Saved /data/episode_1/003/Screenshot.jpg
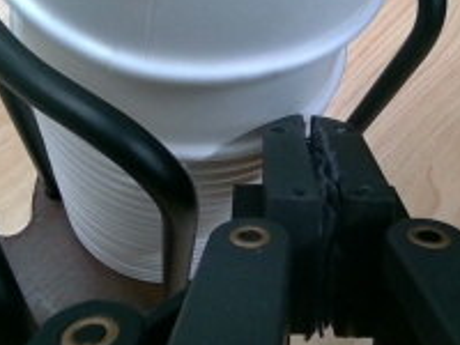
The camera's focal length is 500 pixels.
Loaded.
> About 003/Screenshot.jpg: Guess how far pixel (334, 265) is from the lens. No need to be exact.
about 8 cm
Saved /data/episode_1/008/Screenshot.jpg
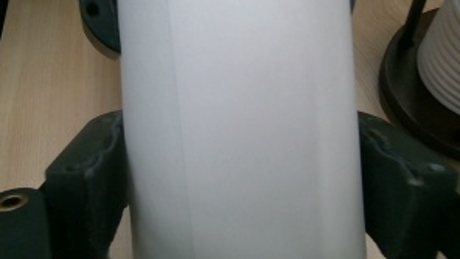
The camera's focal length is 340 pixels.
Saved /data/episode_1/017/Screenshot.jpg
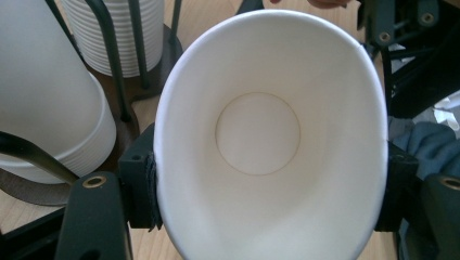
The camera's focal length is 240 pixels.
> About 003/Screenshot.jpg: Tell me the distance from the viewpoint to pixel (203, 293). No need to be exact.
about 6 cm
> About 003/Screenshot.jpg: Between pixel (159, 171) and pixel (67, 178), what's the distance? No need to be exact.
about 7 cm
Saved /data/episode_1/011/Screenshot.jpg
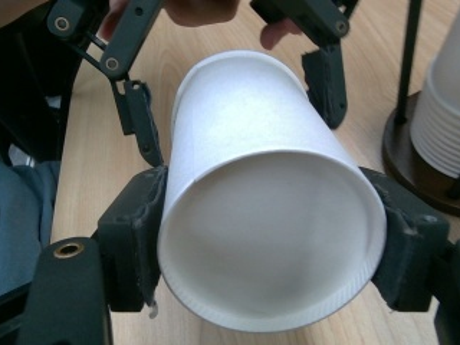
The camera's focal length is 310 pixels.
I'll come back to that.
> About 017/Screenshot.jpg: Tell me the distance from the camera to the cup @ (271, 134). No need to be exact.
about 14 cm
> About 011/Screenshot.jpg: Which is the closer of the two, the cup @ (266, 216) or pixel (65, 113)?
the cup @ (266, 216)
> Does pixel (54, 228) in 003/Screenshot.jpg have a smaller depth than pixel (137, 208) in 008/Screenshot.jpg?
no
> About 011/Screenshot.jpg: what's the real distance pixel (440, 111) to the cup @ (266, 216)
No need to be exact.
about 15 cm
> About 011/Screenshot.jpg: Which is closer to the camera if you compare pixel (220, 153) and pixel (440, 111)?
pixel (220, 153)
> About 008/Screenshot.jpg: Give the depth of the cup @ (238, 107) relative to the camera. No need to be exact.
about 7 cm
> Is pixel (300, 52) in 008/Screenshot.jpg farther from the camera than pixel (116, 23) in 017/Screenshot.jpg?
no
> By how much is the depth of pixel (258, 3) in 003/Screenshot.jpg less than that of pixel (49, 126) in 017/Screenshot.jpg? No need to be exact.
5 cm
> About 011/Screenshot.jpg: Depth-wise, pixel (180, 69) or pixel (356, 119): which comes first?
pixel (356, 119)
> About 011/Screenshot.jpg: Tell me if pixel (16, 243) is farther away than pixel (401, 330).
yes
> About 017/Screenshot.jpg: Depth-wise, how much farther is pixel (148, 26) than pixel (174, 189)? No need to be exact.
about 11 cm
